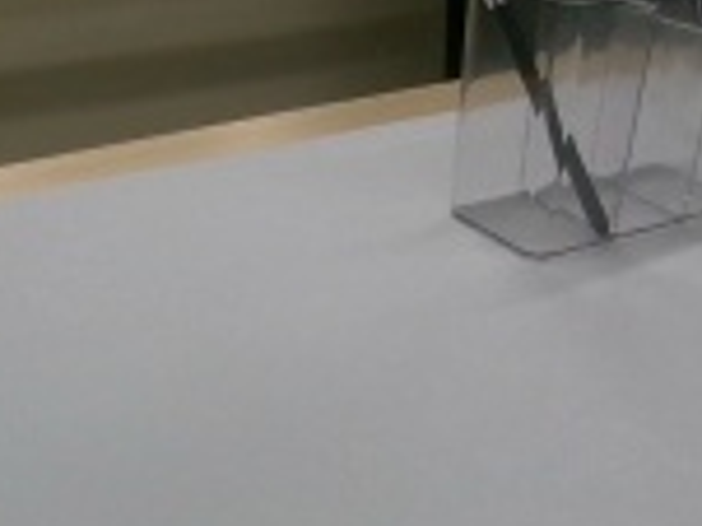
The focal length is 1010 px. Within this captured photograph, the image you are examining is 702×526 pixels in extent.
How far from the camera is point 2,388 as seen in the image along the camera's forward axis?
311 millimetres

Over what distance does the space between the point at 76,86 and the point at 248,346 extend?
4.449 ft

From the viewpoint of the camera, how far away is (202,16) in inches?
66.49

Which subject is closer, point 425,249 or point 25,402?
point 25,402

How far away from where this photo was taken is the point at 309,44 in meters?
1.83

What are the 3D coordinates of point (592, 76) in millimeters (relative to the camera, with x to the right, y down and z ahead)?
(87, -67, 383)

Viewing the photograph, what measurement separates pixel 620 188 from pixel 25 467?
10.14 inches

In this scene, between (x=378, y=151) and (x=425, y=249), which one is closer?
(x=425, y=249)

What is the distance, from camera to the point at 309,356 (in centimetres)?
33.6

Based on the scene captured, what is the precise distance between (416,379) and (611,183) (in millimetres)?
136

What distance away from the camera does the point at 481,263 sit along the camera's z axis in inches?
15.91

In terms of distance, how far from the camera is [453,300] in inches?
14.82

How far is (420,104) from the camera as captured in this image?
0.66 m

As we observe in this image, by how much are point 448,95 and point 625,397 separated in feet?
1.28

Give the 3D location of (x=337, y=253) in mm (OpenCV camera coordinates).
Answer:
(-6, -3, 408)

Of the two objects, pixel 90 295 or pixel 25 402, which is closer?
pixel 25 402

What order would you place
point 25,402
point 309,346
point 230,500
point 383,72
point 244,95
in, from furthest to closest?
point 383,72
point 244,95
point 309,346
point 25,402
point 230,500

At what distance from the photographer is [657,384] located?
32.9 centimetres

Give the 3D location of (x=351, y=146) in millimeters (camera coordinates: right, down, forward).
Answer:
(-1, -57, 519)

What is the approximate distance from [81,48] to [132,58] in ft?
0.29

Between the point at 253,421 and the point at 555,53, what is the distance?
0.18 m

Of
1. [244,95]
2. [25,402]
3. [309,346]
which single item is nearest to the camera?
[25,402]

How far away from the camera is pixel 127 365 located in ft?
1.07
